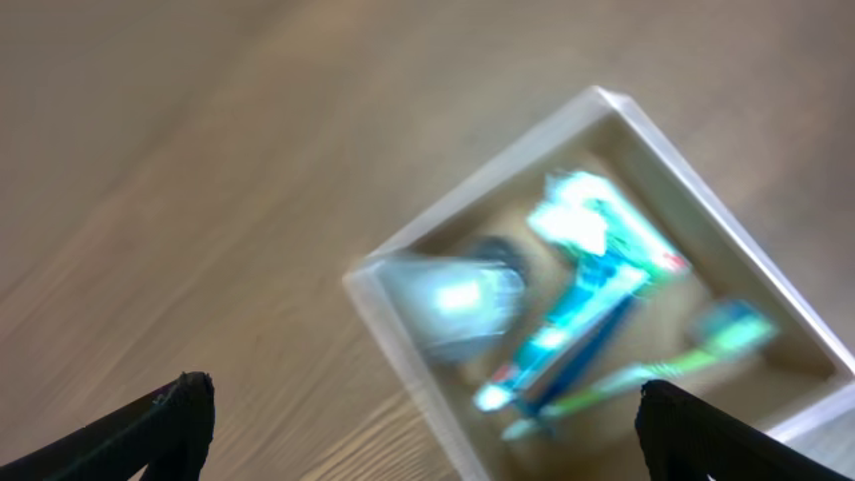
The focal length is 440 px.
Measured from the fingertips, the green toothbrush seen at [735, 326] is twenty-four centimetres away.
